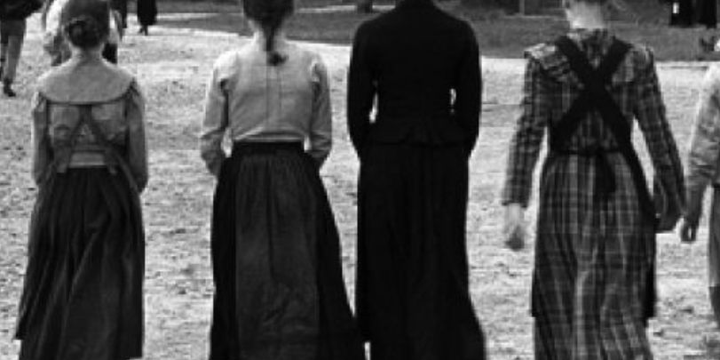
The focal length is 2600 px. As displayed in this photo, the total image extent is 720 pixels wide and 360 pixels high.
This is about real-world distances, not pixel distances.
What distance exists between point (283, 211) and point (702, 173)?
1643 millimetres

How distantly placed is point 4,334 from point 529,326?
105 inches

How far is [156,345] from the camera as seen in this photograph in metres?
12.8

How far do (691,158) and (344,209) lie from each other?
8.44 meters

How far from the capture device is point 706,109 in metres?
10.1

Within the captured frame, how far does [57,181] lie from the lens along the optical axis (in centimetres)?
1002

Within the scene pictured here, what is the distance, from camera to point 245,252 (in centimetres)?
992

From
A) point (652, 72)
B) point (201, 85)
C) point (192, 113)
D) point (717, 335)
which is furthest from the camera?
point (201, 85)

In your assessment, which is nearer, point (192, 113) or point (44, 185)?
point (44, 185)

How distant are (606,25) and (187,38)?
1767 inches

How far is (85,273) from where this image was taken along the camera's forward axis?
32.6ft

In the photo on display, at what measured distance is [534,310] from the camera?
9.64 m

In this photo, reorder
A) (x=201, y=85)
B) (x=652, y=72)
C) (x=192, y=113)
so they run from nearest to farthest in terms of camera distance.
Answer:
(x=652, y=72), (x=192, y=113), (x=201, y=85)

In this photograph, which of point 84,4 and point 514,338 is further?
point 514,338

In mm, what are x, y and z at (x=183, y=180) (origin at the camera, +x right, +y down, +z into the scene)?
(-1456, 8, 21464)

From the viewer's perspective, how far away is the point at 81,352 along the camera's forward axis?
985 centimetres

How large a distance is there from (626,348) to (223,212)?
5.61 ft

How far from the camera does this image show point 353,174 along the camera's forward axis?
70.6 feet

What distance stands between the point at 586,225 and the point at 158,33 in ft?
157

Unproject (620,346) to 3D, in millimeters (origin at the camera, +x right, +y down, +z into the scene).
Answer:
(942, 601, 9370)

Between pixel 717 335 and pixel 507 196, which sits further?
pixel 717 335

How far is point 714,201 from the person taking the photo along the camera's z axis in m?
10.3

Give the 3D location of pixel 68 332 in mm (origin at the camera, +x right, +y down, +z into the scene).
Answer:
(-1103, 575, 9859)
